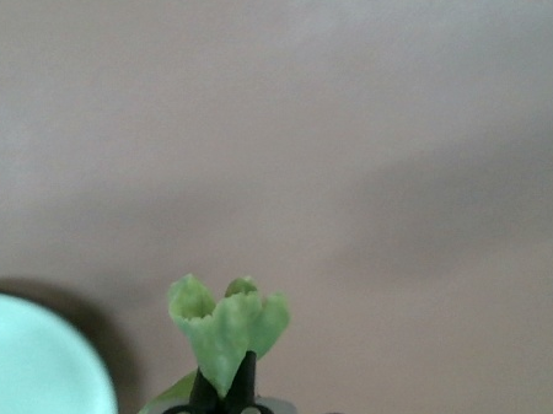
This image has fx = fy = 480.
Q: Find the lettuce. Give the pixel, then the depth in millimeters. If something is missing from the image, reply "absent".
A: [229, 329], 148 mm
